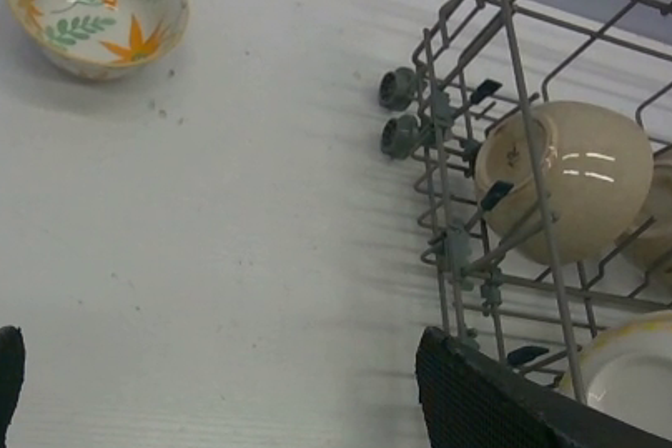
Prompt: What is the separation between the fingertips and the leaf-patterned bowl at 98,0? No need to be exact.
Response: 41 centimeters.

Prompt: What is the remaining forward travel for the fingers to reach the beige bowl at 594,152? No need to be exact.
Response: 24 centimeters.

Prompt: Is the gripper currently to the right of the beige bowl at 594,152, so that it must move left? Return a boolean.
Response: False

